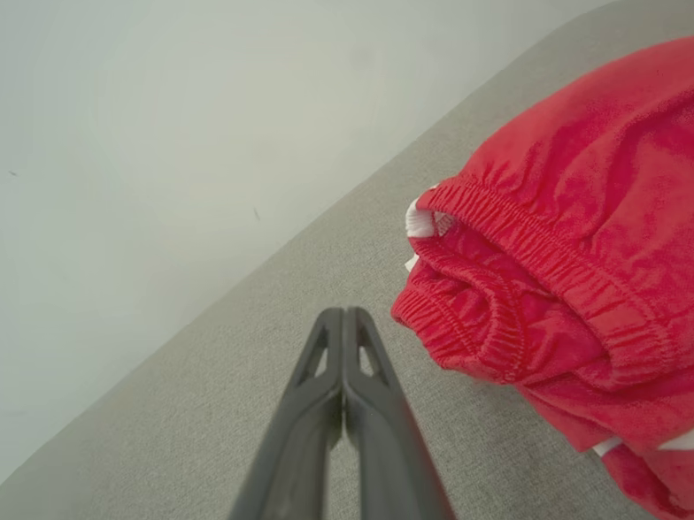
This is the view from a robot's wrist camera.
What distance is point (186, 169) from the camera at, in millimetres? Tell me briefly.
From the lens, point (186, 169) is about 528 mm away.
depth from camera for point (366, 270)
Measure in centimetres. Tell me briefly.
The range from the camera to point (366, 270) is 31.5 cm.
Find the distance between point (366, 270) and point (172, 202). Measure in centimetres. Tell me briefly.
Measured point to point, point (366, 270) and point (172, 202) are 33.4 cm apart.
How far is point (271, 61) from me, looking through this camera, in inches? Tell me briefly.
The z-distance from the camera to point (271, 61) is 19.0 in.
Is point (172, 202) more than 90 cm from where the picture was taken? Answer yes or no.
no
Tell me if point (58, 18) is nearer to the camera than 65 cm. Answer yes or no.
yes
